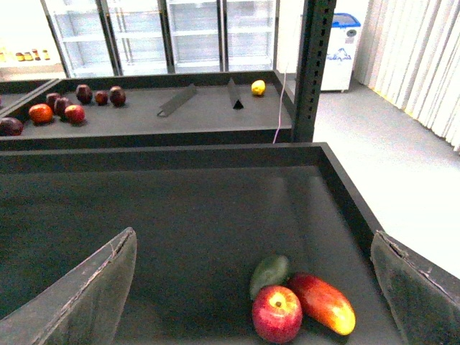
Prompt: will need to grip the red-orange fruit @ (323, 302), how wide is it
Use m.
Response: 0.061 m.

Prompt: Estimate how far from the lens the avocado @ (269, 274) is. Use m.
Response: 0.510 m.

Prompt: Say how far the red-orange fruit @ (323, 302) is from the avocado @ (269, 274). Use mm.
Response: 99 mm.

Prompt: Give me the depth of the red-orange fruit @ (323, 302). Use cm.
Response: 46.1 cm.

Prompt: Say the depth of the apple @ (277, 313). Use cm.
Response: 43.1 cm.

